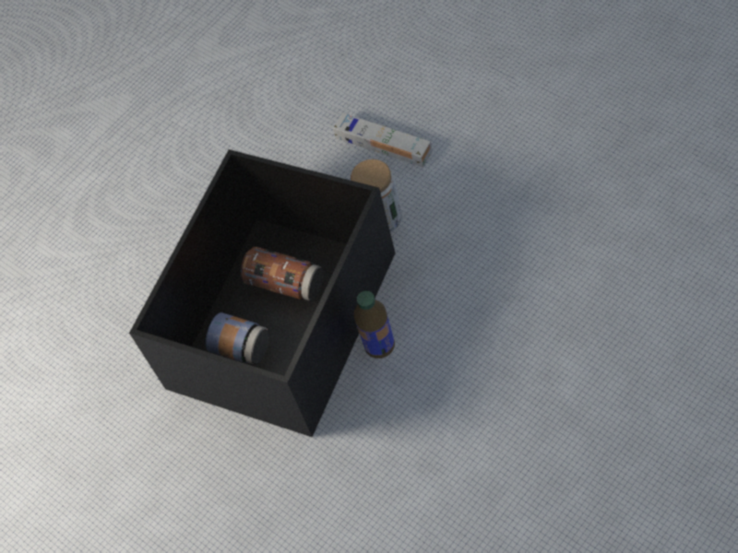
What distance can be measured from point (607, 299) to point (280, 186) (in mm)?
630

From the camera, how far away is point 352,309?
2.313 metres

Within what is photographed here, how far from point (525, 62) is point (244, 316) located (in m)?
0.784

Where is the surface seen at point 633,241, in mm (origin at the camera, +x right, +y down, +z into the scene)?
(488, -64, 2396)

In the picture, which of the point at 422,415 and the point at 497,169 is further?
the point at 497,169

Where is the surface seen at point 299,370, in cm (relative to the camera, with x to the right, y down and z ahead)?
(-11.5, 15.6, 214.1)

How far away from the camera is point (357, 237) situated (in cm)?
223.6

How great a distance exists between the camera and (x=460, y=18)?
8.976 ft

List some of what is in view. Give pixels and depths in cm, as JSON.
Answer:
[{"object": "box", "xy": [383, 139], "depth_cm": 255.9}, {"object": "bottle", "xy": [374, 326], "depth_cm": 224.9}]

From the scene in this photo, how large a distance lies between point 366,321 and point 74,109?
36.38 inches

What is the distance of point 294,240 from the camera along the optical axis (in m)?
2.507

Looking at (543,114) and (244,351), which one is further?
(543,114)

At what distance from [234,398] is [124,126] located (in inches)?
29.40

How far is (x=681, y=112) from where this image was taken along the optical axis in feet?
8.296

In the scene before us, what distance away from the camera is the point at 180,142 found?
8.784 ft

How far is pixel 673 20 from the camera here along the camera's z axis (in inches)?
104.27

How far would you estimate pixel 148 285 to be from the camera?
2507 mm

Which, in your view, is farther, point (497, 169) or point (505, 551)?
point (497, 169)
